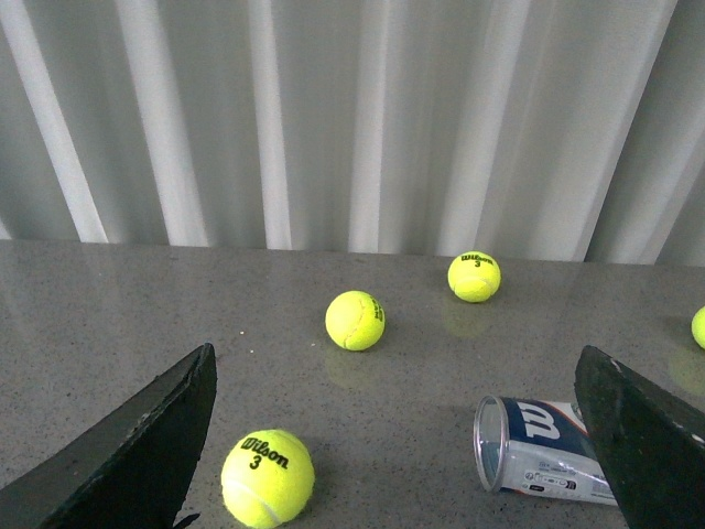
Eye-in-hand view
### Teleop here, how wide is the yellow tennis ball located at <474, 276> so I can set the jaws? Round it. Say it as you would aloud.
Seven centimetres

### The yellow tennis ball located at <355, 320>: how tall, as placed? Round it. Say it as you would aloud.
Six centimetres

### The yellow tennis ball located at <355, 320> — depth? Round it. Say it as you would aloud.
Forty-eight centimetres

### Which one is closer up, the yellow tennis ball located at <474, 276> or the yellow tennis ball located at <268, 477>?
The yellow tennis ball located at <268, 477>

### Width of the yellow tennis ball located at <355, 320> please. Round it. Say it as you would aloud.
Seven centimetres

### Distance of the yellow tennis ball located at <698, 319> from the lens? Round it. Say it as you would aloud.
Fifty-five centimetres

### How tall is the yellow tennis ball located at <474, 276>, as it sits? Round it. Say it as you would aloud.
Six centimetres

